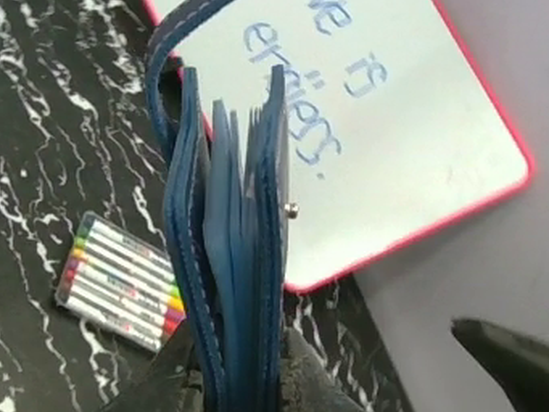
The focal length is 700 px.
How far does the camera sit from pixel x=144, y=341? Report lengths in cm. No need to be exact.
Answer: 61cm
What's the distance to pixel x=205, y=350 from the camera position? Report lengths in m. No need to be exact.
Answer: 0.11m
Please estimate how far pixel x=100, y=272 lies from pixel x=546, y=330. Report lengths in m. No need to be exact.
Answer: 0.48m
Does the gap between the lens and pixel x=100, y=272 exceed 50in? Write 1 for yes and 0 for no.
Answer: 0
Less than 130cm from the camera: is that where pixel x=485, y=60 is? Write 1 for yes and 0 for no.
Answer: 1
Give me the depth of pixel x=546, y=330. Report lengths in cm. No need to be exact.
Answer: 76cm
